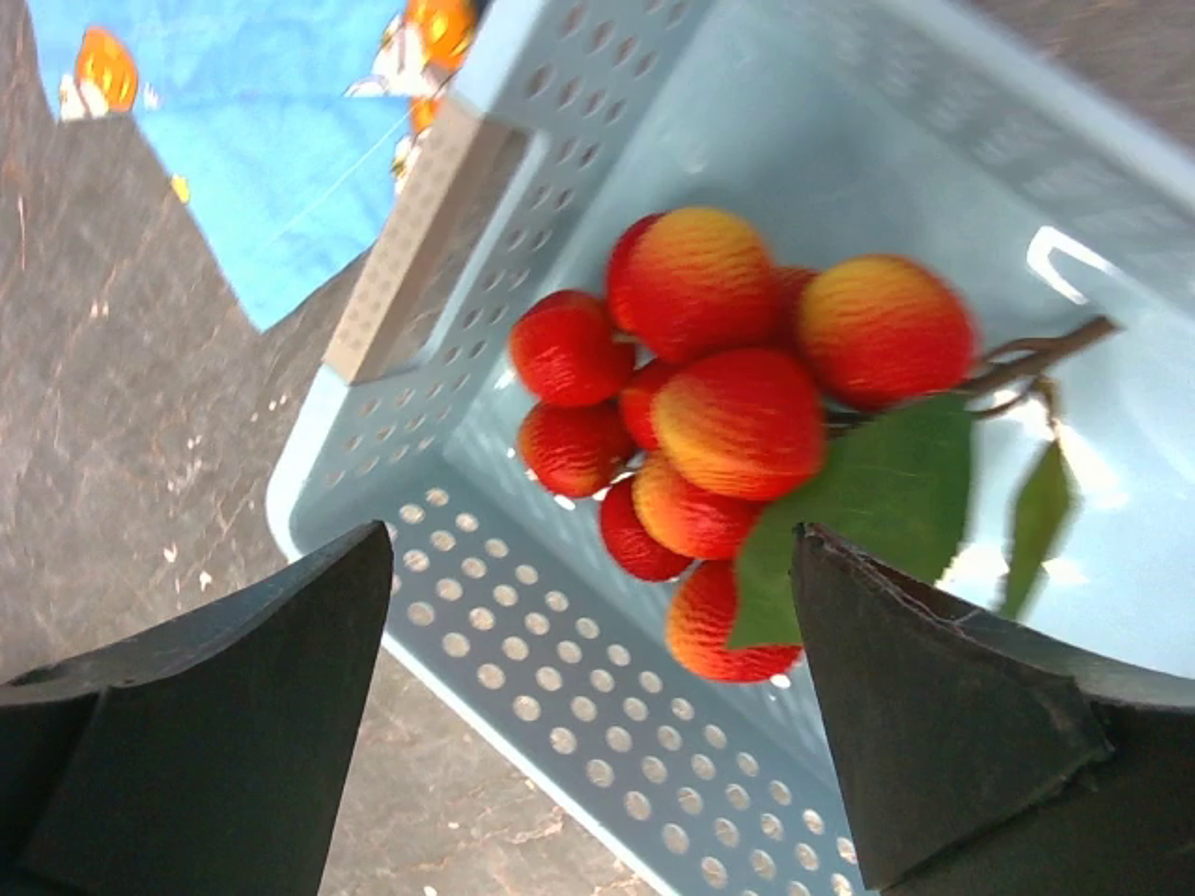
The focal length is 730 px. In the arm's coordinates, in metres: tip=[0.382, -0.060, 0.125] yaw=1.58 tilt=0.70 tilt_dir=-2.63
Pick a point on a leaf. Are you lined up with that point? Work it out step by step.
Leaf: at (1048, 495)
Going straight down, the gripper lands at: (656, 466)
Offset right in the image ~ 0.096 m
Offset up in the image ~ -0.003 m
Image right, in the arm's axes = (cos(yaw), sin(yaw)) = (cos(1.58), sin(1.58)) = (-0.009, 1.000)
Image up, in the arm's axes = (-sin(yaw), cos(yaw)) = (-1.000, -0.009)
Move = offset right * image right + offset up * image up = 0.096 * (-0.009, 1.000) + (-0.003) * (-1.000, -0.009) = (0.002, 0.096) m
New position = tip + move = (0.382, -0.060) + (0.002, 0.096) = (0.384, 0.036) m
Distance to move = sqrt(0.002**2 + 0.096**2) = 0.096 m
Lined up (within 0.02 m)? 0.096 >= 0.02, so no
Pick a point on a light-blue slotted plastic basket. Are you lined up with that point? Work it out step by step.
Light-blue slotted plastic basket: at (861, 126)
Going straight down, the gripper lands at: (656, 466)
Offset right in the image ~ 0.041 m
Offset up in the image ~ 0.089 m
Image right, in the arm's axes = (cos(yaw), sin(yaw)) = (cos(1.58), sin(1.58)) = (-0.009, 1.000)
Image up, in the arm's axes = (-sin(yaw), cos(yaw)) = (-1.000, -0.009)
Move = offset right * image right + offset up * image up = 0.041 * (-0.009, 1.000) + 0.089 * (-1.000, -0.009) = (-0.089, 0.040) m
New position = tip + move = (0.382, -0.060) + (-0.089, 0.040) = (0.293, -0.020) m
Distance to move = sqrt((-0.089)**2 + 0.040**2) = 0.098 m
Lined up (within 0.02 m)? 0.098 >= 0.02, so no
